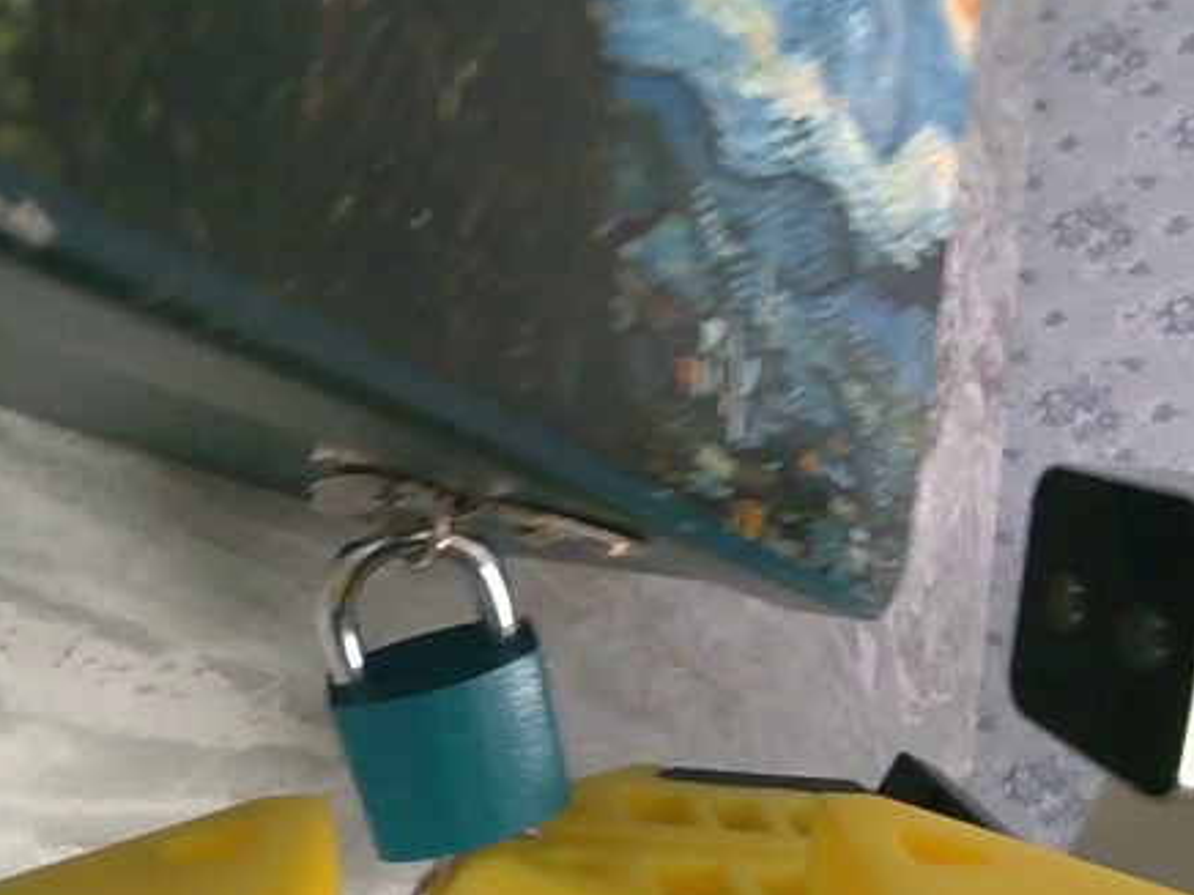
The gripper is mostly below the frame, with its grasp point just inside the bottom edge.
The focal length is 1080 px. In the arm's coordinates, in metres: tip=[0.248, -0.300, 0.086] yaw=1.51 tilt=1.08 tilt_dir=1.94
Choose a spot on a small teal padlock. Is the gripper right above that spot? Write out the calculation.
Small teal padlock: pixel (447, 729)
Going straight down, the gripper lands at: (61, 719)
Gap right in the image ≈ 0.016 m
Gap up in the image ≈ 0.002 m
Image right, in the arm's axes = (cos(yaw), sin(yaw)) = (cos(1.51), sin(1.51)) = (0.061, 0.998)
Image up, in the arm's axes = (-sin(yaw), cos(yaw)) = (-0.998, 0.061)
Move = gap right × image right + gap up × image up = 0.016 × (0.061, 0.998) + 0.002 × (-0.998, 0.061) = (-0.001, 0.016) m
New position = tip + move = (0.248, -0.300) + (-0.001, 0.016) = (0.247, -0.284) m
Distance to move = √((-0.001)² + 0.016²) = 0.016 m
Lined up (within 0.02 m)? 0.016 < 0.02, so yes
